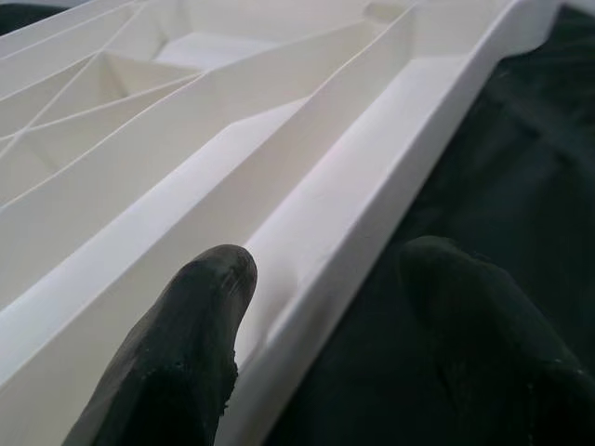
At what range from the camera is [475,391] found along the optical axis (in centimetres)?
6.7

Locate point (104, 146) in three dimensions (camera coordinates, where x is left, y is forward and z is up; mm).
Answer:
(88, 172, 33)

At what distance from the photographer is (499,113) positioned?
21.7 centimetres

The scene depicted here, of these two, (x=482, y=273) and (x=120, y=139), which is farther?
(x=120, y=139)

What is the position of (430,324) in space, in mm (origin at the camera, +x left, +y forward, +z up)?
(-30, 83, -24)

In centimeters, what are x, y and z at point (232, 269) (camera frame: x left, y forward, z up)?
(1.4, 8.4, -1.2)

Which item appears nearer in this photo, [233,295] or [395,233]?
[233,295]

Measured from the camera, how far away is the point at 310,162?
185mm

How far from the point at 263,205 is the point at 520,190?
120 millimetres

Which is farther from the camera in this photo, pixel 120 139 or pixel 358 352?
pixel 120 139

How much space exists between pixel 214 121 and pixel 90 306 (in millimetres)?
130

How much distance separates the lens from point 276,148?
0.166 m

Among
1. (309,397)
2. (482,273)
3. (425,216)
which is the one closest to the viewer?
(482,273)

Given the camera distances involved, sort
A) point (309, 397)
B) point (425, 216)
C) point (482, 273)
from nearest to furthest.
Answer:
point (482, 273) → point (309, 397) → point (425, 216)

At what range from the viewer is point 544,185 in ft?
0.579

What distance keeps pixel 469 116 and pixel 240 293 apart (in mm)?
189

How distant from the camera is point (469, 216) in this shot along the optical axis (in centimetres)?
16.8

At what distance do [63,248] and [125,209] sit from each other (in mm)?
30

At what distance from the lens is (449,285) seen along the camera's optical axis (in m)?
0.077

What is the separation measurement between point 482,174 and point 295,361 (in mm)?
133

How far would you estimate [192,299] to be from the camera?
0.069m

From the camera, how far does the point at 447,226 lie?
165 mm

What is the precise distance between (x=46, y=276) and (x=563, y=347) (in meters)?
0.176
